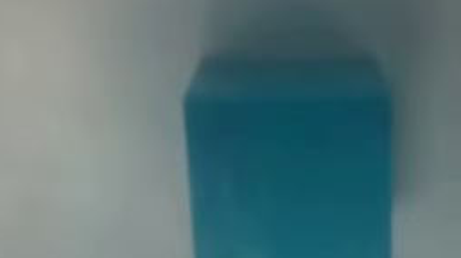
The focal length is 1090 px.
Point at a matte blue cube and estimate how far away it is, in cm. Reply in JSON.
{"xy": [289, 137], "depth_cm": 21.5}
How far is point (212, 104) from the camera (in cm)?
21.2
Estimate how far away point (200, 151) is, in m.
0.215
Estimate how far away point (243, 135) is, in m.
0.214
